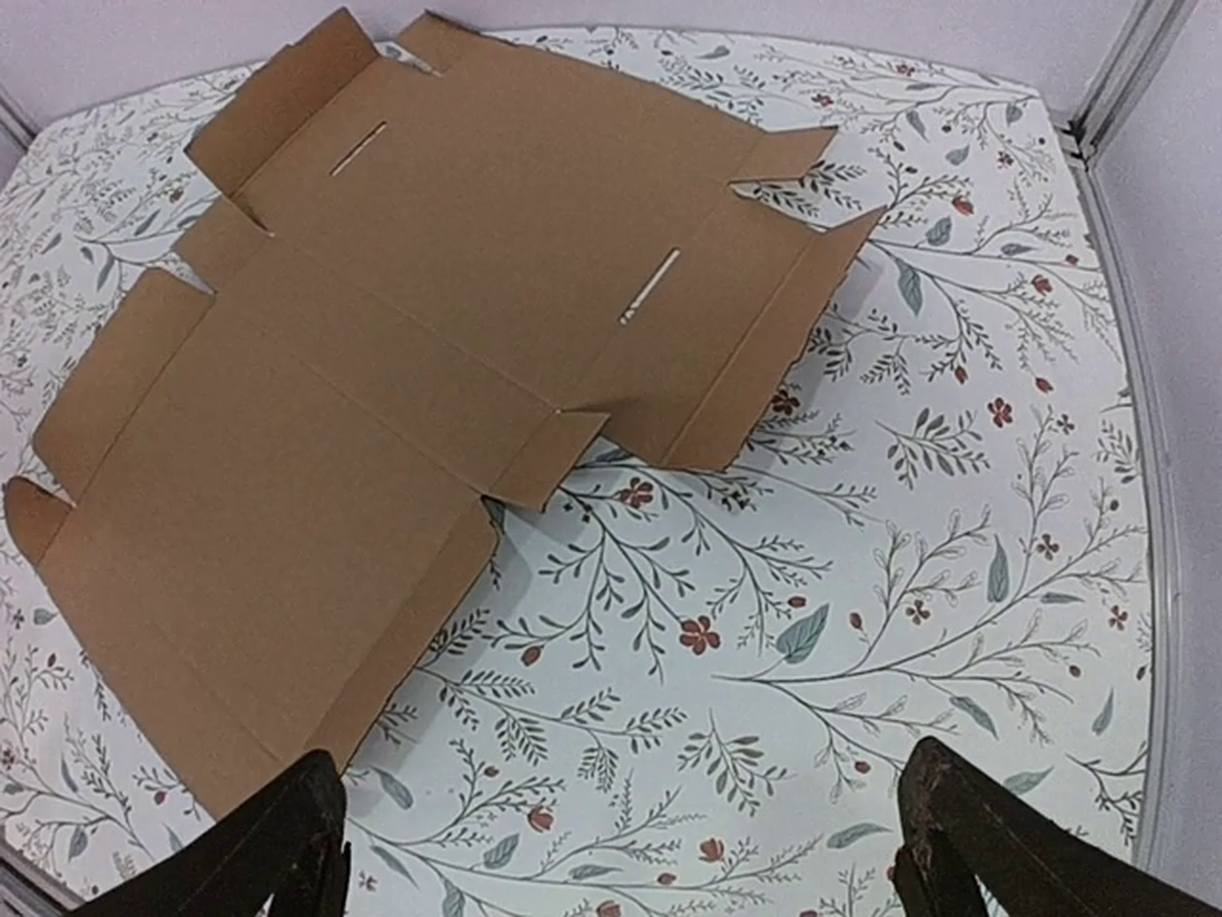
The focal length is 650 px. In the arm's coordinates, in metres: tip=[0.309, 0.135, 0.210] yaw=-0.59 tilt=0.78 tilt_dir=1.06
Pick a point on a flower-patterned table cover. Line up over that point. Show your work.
Flower-patterned table cover: pixel (663, 717)
Spot straight below the gripper: (654, 718)
Gap right in the picture: about 0.004 m
Gap up in the picture: about 0.001 m
Picture right, in the arm's axes = (cos(yaw), sin(yaw)) = (cos(-0.59), sin(-0.59)) = (0.831, -0.556)
Picture up, in the arm's axes = (-sin(yaw), cos(yaw)) = (0.556, 0.831)
Move = gap right * picture right + gap up * picture up = 0.004 * (0.831, -0.556) + 0.001 * (0.556, 0.831) = (0.004, -0.001) m
Goal = tip + move = (0.309, 0.135) + (0.004, -0.001) = (0.313, 0.134) m
Length of the move = sqrt(0.004^2 + (-0.001)^2) = 0.004 m
Lined up before moving (within 0.02 m)? 0.004 < 0.02, so yes
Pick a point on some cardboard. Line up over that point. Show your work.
Cardboard: pixel (485, 258)
Spot straight below the gripper: (654, 718)
Gap right in the picture: about -0.091 m
Gap up in the picture: about 0.258 m
Picture right, in the arm's axes = (cos(yaw), sin(yaw)) = (cos(-0.59), sin(-0.59)) = (0.831, -0.556)
Picture up, in the arm's axes = (-sin(yaw), cos(yaw)) = (0.556, 0.831)
Move = gap right * picture right + gap up * picture up = -0.091 * (0.831, -0.556) + 0.258 * (0.556, 0.831) = (0.068, 0.265) m
Goal = tip + move = (0.309, 0.135) + (0.068, 0.265) = (0.377, 0.400) m
Length of the move = sqrt(0.068^2 + 0.265^2) = 0.274 m
Lined up before moving (within 0.02 m)? 0.274 >= 0.02, so no
